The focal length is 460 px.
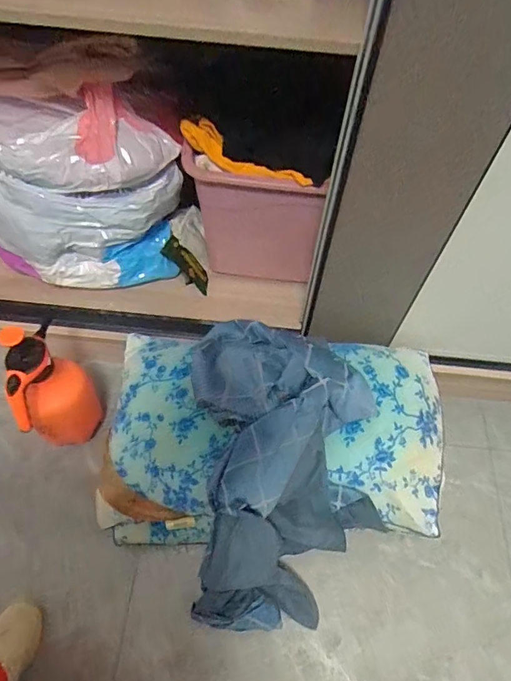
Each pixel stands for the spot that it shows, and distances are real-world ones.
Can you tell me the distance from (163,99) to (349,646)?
114.7 centimetres

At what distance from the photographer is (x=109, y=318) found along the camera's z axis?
1183 millimetres

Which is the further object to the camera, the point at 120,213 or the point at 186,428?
the point at 120,213

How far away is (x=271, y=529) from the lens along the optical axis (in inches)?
31.77

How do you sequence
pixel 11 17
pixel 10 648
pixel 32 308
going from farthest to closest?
1. pixel 32 308
2. pixel 10 648
3. pixel 11 17

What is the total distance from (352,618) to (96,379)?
0.840 m

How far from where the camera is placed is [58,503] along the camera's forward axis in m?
1.042

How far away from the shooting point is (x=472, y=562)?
0.960m

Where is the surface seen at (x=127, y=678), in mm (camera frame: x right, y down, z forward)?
(-244, 647, 824)

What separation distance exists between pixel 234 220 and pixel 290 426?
0.514 meters

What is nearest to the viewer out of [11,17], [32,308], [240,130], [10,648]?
[11,17]

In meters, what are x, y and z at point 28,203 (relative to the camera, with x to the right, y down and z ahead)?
(-0.492, -0.292, 1.026)

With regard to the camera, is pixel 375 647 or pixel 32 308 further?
pixel 32 308

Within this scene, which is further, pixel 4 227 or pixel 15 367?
pixel 4 227

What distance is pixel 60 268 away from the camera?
114.0 centimetres

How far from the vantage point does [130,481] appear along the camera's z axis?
0.830m

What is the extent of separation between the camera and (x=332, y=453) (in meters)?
0.844

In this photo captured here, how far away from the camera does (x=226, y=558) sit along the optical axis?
80.8 cm

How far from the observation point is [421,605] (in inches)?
35.71

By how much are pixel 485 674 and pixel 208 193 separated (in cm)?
110.2

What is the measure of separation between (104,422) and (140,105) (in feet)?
2.255

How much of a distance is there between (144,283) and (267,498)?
2.228 feet

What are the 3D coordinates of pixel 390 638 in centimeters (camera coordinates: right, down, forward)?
(26.8, 58.8, 86.3)
